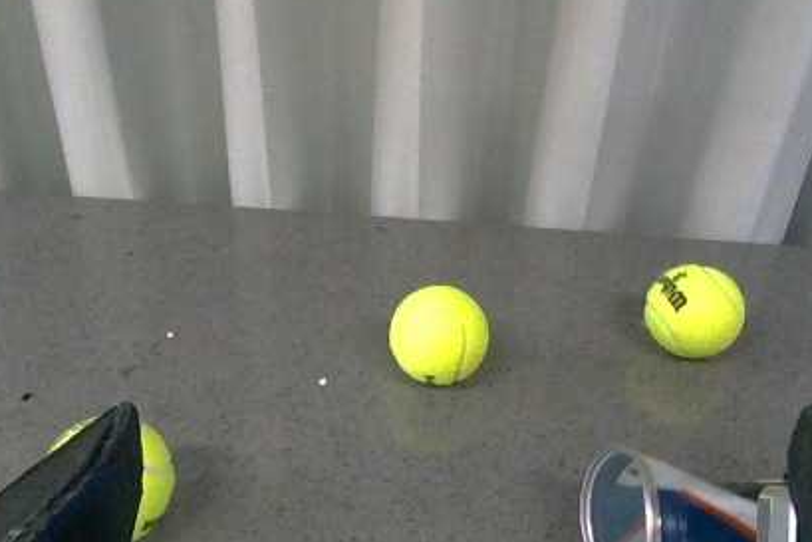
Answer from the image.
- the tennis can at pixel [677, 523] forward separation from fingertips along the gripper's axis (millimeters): 171
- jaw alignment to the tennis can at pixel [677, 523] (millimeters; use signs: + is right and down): (122, 204)
